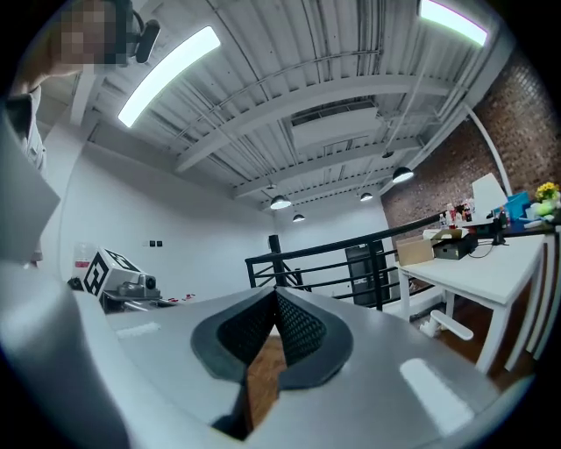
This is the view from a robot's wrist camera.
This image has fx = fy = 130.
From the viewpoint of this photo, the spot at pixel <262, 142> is 236.0 centimetres away.
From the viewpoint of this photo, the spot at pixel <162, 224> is 177.6 centimetres away.
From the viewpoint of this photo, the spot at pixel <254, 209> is 499.2 centimetres away.
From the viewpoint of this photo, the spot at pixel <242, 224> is 403.8 centimetres away.
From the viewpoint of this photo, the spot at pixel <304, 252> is 141.3 centimetres away.
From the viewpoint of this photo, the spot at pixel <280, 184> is 433.4 centimetres away.
